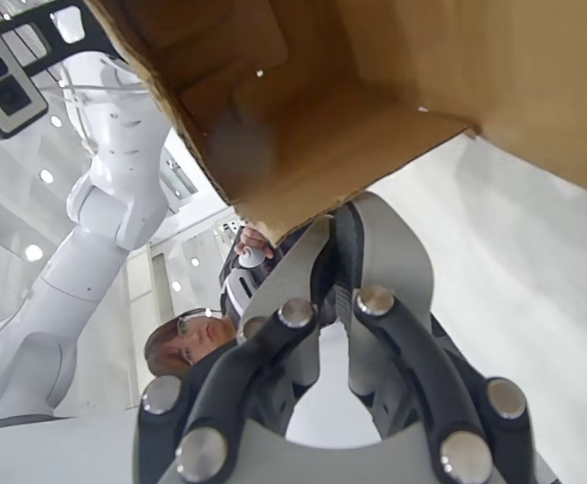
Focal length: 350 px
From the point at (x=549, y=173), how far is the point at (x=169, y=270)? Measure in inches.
254.5
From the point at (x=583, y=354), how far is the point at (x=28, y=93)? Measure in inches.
10.8
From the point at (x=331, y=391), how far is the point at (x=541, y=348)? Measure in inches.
12.7
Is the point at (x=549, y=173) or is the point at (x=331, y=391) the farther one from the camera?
point at (x=331, y=391)
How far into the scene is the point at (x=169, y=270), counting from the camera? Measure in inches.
242.8
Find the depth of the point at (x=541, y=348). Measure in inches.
4.9
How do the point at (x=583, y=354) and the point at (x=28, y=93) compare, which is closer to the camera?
point at (x=583, y=354)
